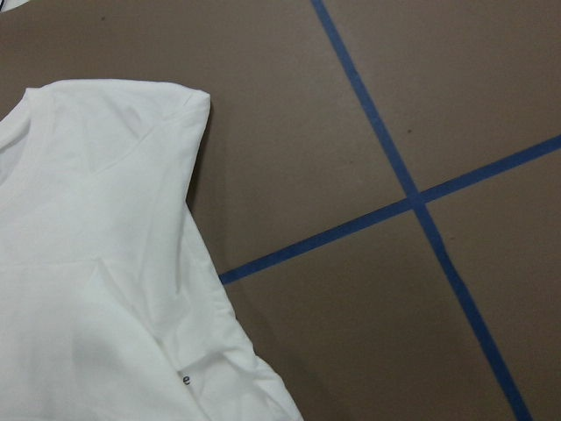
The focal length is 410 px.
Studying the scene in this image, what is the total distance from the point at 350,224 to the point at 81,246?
24.7cm

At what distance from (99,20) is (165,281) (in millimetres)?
309

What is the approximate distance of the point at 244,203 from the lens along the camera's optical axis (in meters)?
0.356

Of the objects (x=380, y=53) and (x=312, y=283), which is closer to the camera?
(x=312, y=283)

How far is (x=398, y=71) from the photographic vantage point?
1.169 feet

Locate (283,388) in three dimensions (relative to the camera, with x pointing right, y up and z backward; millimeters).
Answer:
(1, -130, -296)

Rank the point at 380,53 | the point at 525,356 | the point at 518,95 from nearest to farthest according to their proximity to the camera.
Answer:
the point at 525,356, the point at 518,95, the point at 380,53

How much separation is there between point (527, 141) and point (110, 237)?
362 mm

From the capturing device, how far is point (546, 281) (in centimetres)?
29.1

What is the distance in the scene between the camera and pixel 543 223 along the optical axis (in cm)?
30.1

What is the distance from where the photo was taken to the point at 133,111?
1.319 feet

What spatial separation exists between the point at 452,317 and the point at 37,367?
0.351 meters

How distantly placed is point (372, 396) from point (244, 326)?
110 millimetres

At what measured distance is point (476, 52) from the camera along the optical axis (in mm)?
345

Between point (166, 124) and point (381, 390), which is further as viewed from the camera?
point (166, 124)

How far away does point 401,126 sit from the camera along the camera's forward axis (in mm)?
343

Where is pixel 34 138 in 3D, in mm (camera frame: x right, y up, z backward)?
(-258, 74, -423)

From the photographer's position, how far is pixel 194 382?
319mm

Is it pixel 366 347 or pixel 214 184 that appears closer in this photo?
pixel 366 347

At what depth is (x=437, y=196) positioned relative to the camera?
0.322 meters

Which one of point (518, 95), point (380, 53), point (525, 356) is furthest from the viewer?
point (380, 53)

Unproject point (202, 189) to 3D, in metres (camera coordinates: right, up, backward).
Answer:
(-0.072, 0.018, -0.369)

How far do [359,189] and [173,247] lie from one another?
16.4 cm
